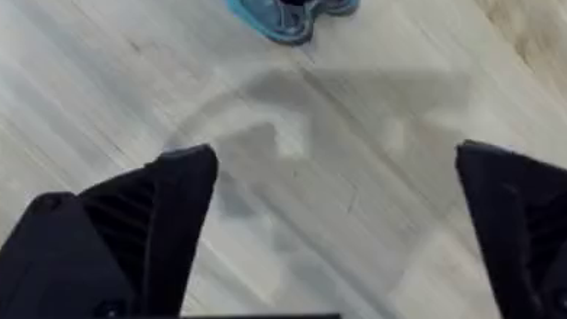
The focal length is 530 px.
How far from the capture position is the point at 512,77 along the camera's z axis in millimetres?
404

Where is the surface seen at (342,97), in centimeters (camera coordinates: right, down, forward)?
(4.6, -4.8, 40.4)

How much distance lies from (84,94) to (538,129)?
0.352 meters

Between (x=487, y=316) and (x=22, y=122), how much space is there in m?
0.397

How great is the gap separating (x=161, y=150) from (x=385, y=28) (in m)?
0.192

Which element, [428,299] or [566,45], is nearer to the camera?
[566,45]

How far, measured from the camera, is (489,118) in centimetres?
41.0

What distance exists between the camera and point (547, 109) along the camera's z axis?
0.410 metres

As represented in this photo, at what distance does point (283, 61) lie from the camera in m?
0.398

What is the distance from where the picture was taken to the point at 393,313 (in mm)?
441

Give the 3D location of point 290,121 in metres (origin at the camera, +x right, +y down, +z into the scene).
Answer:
(0.006, -0.030, 0.407)

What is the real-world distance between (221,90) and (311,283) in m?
0.169

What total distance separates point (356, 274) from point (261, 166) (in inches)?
4.63

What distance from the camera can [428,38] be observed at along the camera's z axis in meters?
0.396

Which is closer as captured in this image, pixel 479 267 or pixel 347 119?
pixel 347 119

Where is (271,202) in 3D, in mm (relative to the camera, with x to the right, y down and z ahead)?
(-8, 33, 419)

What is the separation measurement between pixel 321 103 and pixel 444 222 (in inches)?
5.53

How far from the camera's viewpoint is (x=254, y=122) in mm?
406

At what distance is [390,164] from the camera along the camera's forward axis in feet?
1.363

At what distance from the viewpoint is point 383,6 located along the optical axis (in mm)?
391

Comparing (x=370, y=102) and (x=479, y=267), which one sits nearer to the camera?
(x=370, y=102)
